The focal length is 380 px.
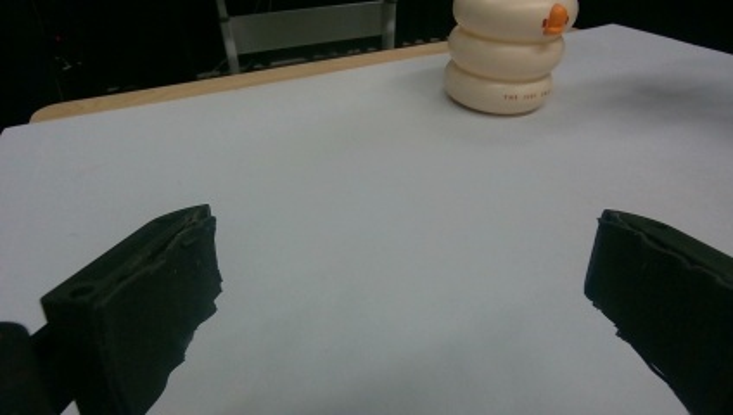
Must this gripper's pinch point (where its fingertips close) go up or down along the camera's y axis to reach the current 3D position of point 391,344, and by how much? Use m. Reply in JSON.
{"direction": "down", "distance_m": 0.055}

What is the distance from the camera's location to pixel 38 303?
18.7cm

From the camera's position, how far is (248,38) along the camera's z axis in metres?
1.572

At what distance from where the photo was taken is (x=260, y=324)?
0.179m

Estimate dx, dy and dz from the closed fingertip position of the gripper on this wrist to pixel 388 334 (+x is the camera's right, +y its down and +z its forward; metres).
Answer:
(0.000, 0.052, 0.061)

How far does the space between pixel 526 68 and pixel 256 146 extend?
233mm

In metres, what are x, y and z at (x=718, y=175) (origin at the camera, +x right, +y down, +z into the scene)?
(0.260, -0.024, 0.276)

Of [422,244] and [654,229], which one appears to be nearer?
[654,229]

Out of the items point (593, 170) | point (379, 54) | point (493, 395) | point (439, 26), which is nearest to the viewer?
point (493, 395)

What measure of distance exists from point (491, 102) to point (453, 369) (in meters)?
0.250

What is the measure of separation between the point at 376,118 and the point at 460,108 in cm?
8.6

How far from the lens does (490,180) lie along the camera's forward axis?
268mm

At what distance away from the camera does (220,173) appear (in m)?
0.273

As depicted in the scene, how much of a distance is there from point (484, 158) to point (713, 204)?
0.151 meters

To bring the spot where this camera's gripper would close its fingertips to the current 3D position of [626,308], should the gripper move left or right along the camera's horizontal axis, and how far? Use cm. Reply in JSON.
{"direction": "right", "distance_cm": 4.6}

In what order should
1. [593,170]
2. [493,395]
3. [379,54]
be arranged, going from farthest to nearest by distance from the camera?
[379,54] → [593,170] → [493,395]

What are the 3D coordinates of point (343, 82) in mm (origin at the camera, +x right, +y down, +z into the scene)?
(-25, -136, 407)

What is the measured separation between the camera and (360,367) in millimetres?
163

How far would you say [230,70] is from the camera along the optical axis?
5.244 feet

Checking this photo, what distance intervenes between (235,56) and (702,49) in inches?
60.05

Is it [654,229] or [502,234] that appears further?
[502,234]

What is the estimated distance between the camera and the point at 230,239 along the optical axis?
22.2 centimetres

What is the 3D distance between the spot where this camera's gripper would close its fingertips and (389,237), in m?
0.111

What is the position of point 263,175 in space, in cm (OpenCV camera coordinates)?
(-7.4, -2.3, 27.1)

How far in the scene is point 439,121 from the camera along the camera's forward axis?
1.106 ft

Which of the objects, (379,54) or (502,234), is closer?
(502,234)

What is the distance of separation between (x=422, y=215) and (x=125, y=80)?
5.913ft
